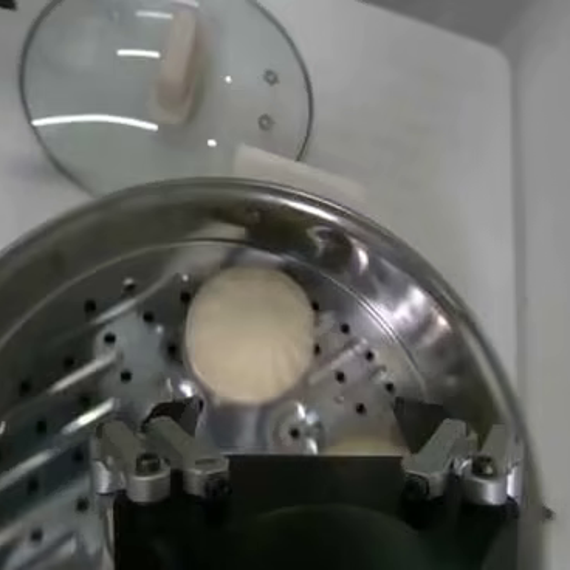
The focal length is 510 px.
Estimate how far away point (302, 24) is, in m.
0.562
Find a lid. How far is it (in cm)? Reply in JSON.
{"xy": [168, 82], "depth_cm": 43.0}
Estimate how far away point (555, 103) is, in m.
0.558
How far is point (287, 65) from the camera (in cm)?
53.5
